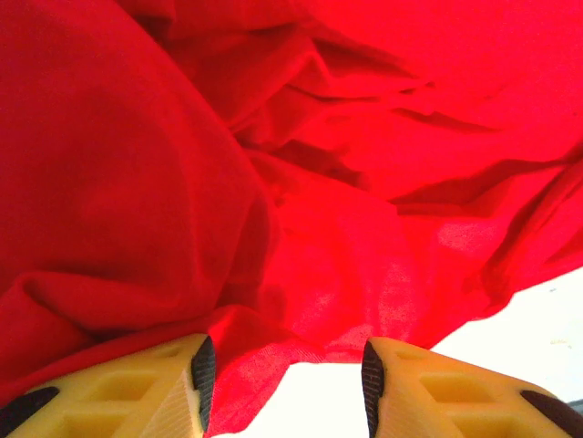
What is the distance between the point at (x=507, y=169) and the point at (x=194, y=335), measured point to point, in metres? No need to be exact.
0.18

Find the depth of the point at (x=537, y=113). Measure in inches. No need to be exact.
7

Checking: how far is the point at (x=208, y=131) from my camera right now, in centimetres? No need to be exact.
10

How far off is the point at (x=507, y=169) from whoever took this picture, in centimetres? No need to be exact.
19

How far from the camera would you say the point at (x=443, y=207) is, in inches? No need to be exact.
7

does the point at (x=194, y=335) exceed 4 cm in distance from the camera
yes

